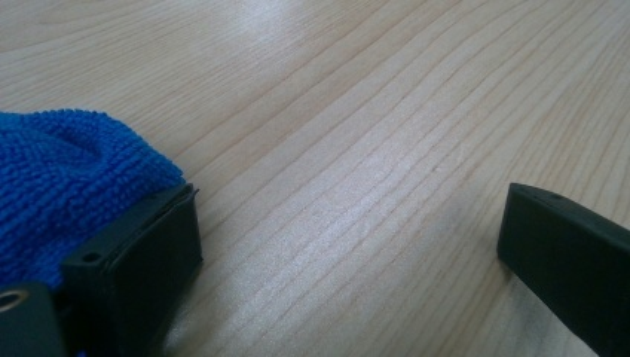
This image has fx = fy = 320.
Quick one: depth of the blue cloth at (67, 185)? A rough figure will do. approx. 7 cm
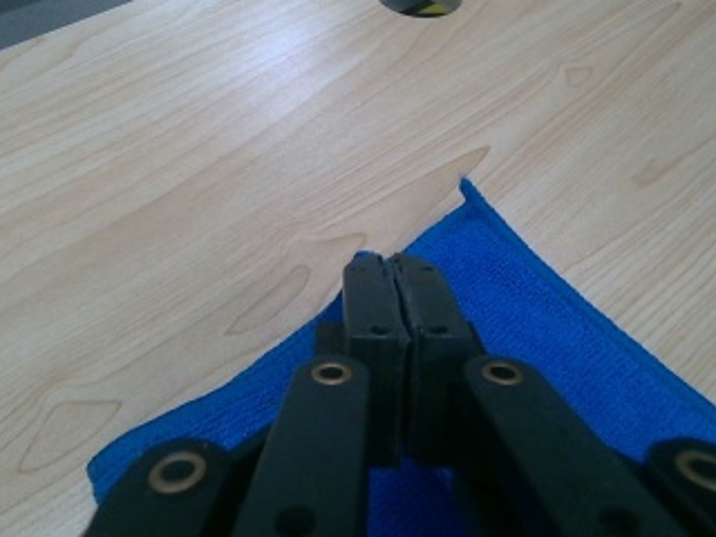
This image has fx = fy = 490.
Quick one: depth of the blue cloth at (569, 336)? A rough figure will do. approx. 16 cm
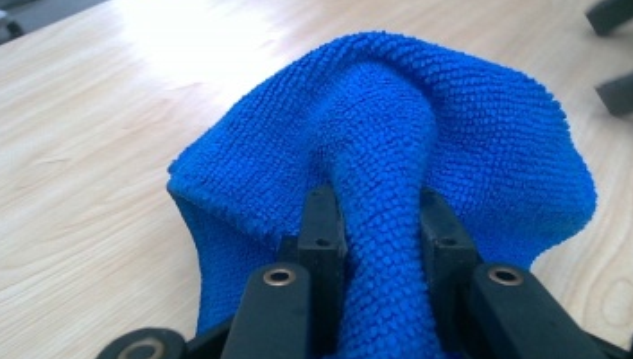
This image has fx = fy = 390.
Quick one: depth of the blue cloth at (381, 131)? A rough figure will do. approx. 10 cm
